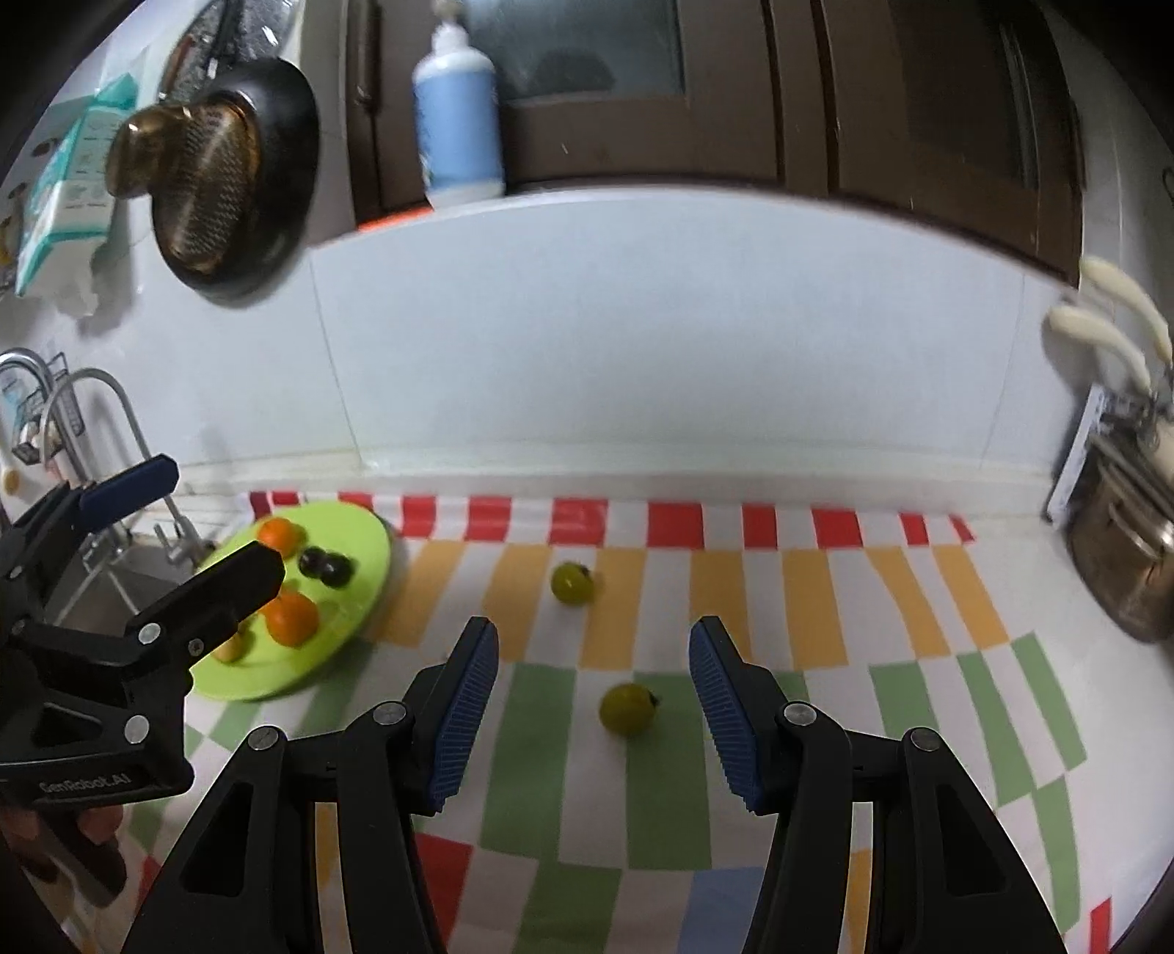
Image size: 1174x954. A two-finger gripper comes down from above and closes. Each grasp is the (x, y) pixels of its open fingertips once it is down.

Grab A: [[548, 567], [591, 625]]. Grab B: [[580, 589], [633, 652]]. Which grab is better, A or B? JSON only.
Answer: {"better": "A", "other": "finger_hits_object"}

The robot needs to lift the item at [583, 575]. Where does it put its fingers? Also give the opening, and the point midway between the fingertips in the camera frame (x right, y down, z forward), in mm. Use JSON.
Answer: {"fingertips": [[520, 591], [629, 593]], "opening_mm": 72, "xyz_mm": [-13, 57, 291]}

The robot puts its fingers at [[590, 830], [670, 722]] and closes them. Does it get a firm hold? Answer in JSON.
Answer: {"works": false, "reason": "slips"}

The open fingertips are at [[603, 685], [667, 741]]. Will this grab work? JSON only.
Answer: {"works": true}

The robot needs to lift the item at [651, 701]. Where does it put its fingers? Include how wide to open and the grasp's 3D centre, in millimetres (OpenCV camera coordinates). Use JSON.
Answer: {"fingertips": [[627, 681], [631, 751]], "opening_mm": 43, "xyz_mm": [18, 109, 216]}

